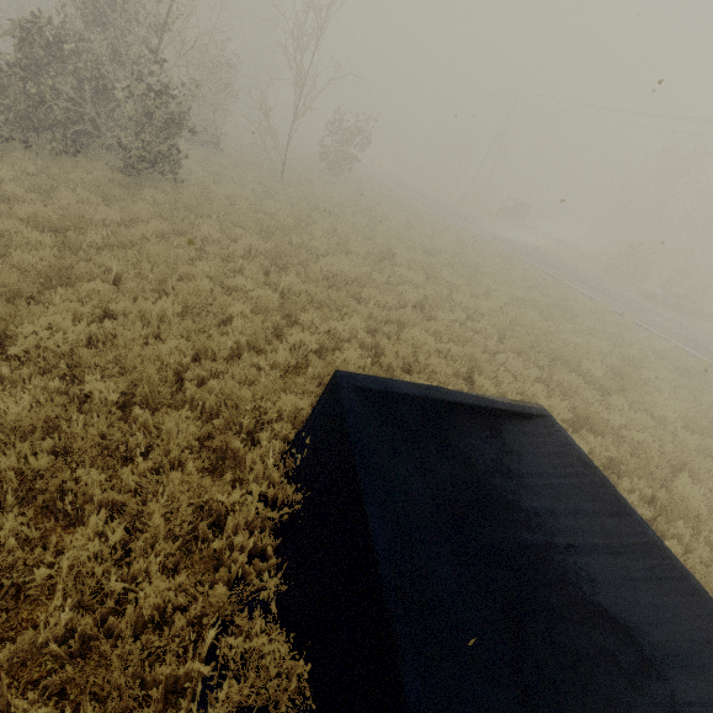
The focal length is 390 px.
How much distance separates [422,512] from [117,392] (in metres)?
3.81

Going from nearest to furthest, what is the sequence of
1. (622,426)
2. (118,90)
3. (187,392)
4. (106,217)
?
(187,392) < (622,426) < (106,217) < (118,90)

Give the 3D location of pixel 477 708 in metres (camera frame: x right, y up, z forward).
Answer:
(0.67, -1.96, 2.29)

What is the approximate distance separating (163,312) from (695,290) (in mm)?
31746

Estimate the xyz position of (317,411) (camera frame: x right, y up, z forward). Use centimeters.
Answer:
(-45, -62, 450)

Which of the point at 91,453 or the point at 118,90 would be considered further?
the point at 118,90

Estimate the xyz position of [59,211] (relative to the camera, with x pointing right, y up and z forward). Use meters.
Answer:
(-6.62, 3.25, 8.53)

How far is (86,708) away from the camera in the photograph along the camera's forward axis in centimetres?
262

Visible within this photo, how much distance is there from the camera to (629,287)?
2705cm

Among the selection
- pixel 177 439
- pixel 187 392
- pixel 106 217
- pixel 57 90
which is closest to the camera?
pixel 177 439

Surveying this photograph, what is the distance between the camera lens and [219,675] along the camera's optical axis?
305cm

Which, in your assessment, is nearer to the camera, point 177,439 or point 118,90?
point 177,439

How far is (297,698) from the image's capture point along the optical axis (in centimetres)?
274

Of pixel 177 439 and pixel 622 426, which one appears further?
pixel 622 426

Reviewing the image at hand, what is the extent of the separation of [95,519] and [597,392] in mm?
9693

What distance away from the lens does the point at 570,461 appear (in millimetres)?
4418

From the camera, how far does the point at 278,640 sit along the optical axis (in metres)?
3.16

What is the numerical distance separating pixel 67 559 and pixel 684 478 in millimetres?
8315

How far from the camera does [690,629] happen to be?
3097 millimetres

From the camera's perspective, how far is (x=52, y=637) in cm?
281

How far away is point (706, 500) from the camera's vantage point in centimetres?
678

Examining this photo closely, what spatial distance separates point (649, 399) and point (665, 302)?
768 inches
